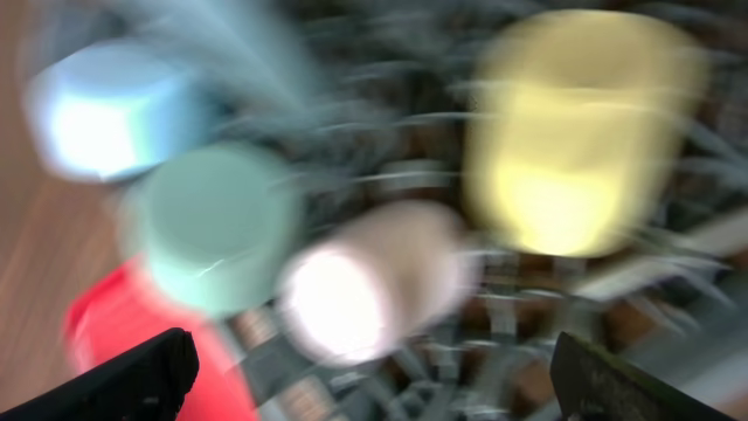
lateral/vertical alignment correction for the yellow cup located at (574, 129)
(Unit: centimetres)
Right 9.0 centimeters / up 3.4 centimeters.
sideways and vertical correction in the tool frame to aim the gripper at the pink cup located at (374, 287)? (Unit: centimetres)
Right 0.2 centimeters / down 2.6 centimeters.
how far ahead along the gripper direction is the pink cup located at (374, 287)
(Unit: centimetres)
6.2 centimeters.
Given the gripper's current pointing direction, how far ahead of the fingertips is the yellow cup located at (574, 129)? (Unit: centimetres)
9.5 centimeters.
